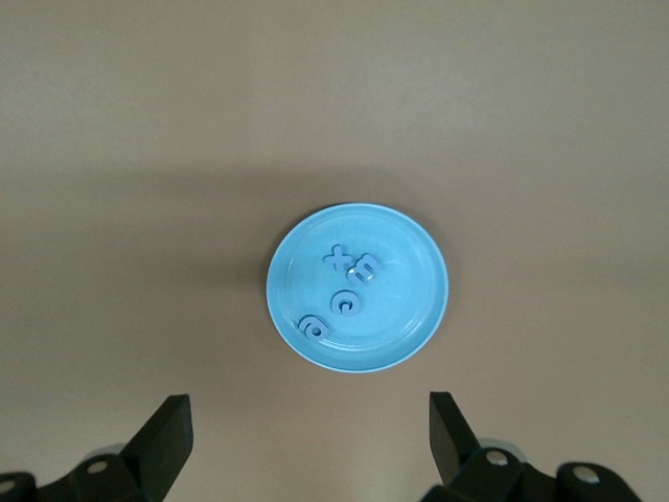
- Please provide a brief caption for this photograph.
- Small letter-like pieces on a plate
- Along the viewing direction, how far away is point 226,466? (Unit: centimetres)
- It's roughly 53.6 cm from the lens.
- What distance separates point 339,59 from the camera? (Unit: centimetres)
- Point 339,59 sits about 40.0 cm away.
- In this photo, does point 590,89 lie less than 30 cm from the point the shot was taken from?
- no
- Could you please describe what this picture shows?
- The picture shows a round blue plate holding four small blue letter-like pieces on a plain beige surface, with two black gripper fingers visible at the bottom.
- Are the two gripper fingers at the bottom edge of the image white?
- No, they are black.
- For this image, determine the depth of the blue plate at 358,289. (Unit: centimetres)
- Looks like 46.2 cm.
